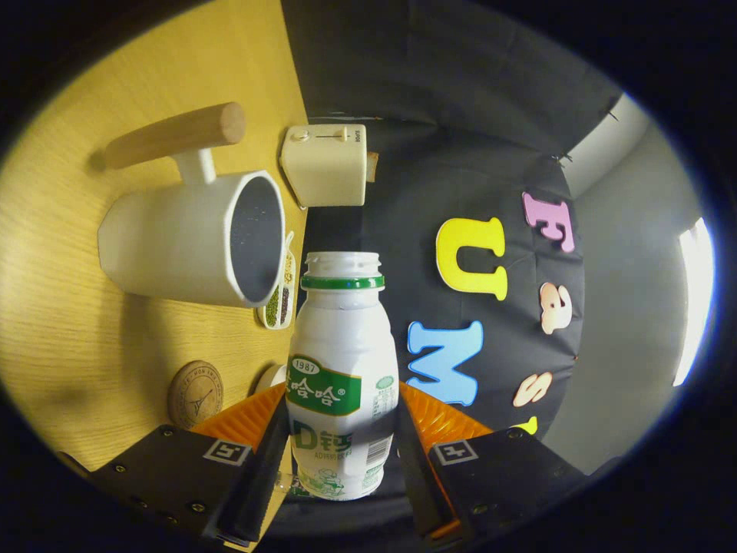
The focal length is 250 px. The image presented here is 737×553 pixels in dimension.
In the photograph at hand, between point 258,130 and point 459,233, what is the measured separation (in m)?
0.685

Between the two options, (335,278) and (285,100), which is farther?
(285,100)

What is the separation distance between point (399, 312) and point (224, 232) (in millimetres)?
695

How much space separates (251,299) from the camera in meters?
0.093

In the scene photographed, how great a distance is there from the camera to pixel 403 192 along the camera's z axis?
2.546ft

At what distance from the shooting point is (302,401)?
0.314 ft

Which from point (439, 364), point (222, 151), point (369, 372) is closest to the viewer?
point (369, 372)

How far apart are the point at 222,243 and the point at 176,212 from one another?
2.7cm

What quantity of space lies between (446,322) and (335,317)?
715 millimetres

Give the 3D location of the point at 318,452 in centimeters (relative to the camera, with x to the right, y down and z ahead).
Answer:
(-2.2, 10.0, 9.3)

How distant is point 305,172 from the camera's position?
39.8 cm

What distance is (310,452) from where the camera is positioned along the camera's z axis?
3.74 inches

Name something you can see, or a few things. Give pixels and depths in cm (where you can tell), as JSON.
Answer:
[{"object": "bottle", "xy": [342, 377], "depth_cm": 9.1}, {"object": "cup", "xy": [194, 238], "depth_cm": 7.2}, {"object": "coaster", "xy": [196, 394], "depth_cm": 14.1}, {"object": "cream toaster", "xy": [324, 166], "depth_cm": 39.0}, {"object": "worktop", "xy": [78, 307]}]

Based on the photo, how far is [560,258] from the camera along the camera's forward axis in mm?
822

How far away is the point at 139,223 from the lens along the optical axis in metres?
0.069

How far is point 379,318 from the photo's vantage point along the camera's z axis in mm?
106

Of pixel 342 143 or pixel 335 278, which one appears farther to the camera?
pixel 342 143

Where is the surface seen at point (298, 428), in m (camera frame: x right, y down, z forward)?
(-0.033, 0.086, 0.099)
